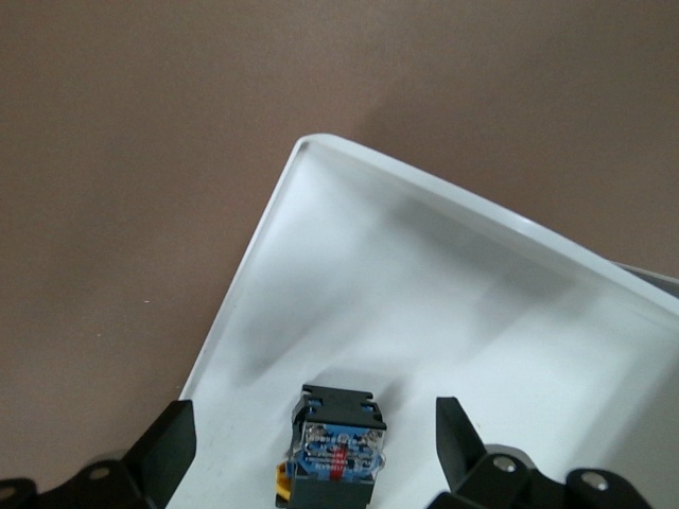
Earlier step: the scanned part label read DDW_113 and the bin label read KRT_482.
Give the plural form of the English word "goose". The plural of "goose" is "geese".
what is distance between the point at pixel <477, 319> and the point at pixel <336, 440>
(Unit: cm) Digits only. 8
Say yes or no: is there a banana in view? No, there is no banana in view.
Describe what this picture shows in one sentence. A black two-fingered gripper is over a white tray on a brown surface, with a small black, blue and clear component that has a yellow part lying in the tray.
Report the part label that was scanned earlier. The scanned part label was DDW_113.
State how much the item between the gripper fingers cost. Can't tell from the photo.
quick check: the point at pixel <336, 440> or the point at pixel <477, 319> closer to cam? point at pixel <336, 440>
